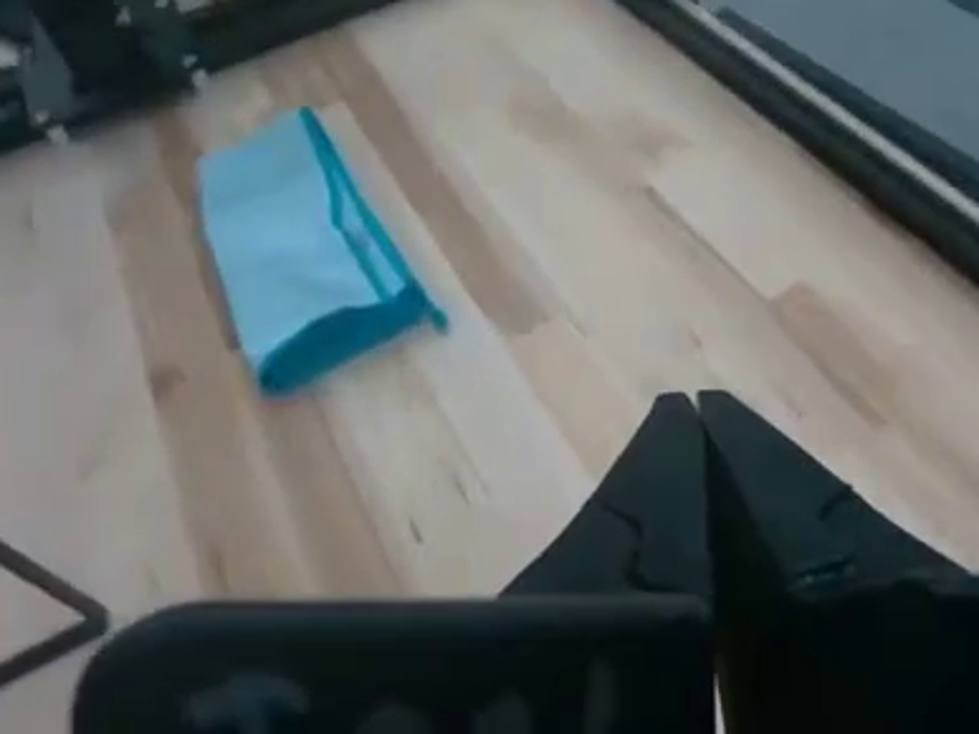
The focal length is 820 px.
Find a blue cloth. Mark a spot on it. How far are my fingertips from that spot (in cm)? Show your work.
Where the fingertips would meet: pixel (681, 421), depth ≈ 10.9 cm
Blue cloth: pixel (322, 289), depth ≈ 45.6 cm
Ahead = object depth − fingertip depth = 45.6 − 10.9 = 34.7 cm
Right of the fingertips ≈ -16.6 cm
Down from the fingertips ≈ -1.4 cm
Total distance = √(ahead² + right² + down²) = √(34.7² + (-16.6)² + (-1.4)²) = 38.5 cm
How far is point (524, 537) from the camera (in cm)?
36.9
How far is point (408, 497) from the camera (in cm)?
38.8
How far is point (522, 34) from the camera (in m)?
0.640
